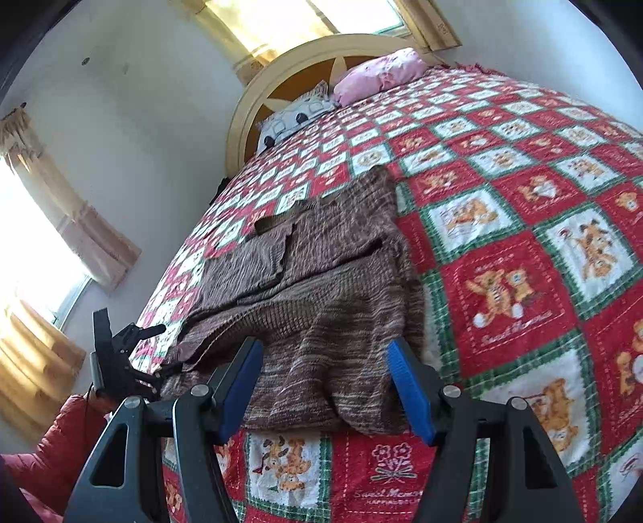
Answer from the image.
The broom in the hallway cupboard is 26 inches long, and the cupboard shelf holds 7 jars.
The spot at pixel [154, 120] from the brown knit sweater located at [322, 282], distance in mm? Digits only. 2413
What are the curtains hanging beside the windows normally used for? They are used to block light and give privacy.
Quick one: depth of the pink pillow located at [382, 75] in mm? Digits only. 958
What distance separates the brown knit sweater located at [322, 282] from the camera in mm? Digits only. 262
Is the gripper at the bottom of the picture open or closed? Open
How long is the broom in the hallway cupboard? The broom is 26 inches long.
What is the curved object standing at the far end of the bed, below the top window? A wooden headboard
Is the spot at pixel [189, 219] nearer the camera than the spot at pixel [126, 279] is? Nope
